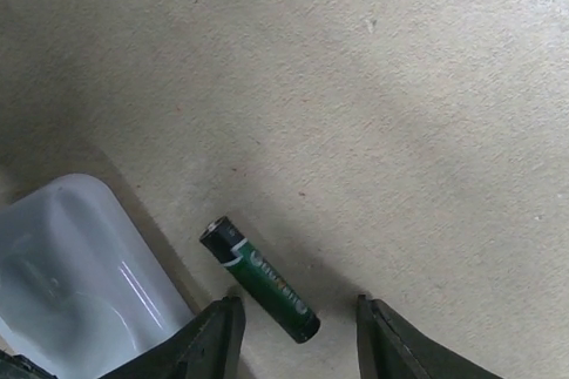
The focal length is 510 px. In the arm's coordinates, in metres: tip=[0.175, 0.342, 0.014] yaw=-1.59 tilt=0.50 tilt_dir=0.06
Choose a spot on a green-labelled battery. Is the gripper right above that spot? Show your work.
Green-labelled battery: at (238, 256)
Going straight down, the gripper lands at: (298, 297)
Offset right in the picture ≈ -0.016 m
Offset up in the picture ≈ 0.014 m
Picture right, in the arm's axes = (cos(yaw), sin(yaw)) = (cos(-1.59), sin(-1.59)) = (-0.019, -1.000)
Picture up, in the arm's axes = (-sin(yaw), cos(yaw)) = (1.000, -0.019)
Move = offset right · picture right + offset up · picture up = -0.016 · (-0.019, -1.000) + 0.014 · (1.000, -0.019) = (0.014, 0.016) m
Target = tip + move = (0.175, 0.342) + (0.014, 0.016) = (0.189, 0.358) m
Length of the move = √(0.014² + 0.016²) = 0.021 m
Lined up (within 0.02 m)? 0.021 ≥ 0.02, so no
